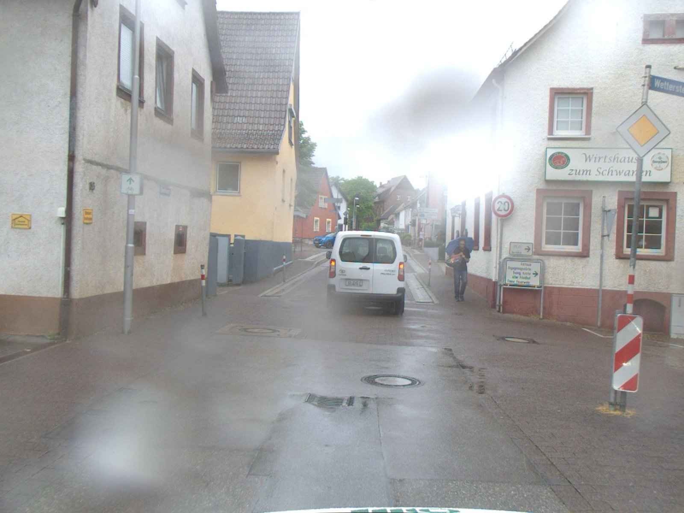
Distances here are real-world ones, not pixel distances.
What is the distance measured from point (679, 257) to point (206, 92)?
12.1 metres

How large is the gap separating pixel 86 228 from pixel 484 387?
6.19 m

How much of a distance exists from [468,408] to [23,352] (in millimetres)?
5952

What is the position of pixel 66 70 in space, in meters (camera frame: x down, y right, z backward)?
(-2.56, -3.97, -10.11)

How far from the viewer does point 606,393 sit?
7.13 meters

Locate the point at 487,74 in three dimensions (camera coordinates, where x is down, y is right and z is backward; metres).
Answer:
(-1.85, 1.56, -7.31)

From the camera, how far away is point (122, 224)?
1153 cm

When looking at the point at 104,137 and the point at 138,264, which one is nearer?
the point at 104,137

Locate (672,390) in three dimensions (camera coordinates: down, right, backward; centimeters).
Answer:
(157, 408, -838)

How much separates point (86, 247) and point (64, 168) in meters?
1.12

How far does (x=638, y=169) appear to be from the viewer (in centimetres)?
1679

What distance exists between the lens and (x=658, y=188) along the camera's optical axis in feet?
55.3

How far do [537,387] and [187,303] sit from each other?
7.74 metres

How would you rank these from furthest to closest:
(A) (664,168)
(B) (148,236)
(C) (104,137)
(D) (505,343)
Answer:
(A) (664,168) → (B) (148,236) → (C) (104,137) → (D) (505,343)

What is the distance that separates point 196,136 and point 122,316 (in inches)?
207

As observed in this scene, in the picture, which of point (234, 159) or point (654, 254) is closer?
point (654, 254)

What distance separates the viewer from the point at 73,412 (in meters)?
6.22

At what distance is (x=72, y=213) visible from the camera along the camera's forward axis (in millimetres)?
10048

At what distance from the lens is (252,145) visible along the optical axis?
25.8 meters

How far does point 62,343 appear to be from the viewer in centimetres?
999

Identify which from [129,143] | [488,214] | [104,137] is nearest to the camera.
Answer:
[104,137]

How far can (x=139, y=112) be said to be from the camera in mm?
10847

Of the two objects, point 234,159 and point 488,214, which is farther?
point 234,159
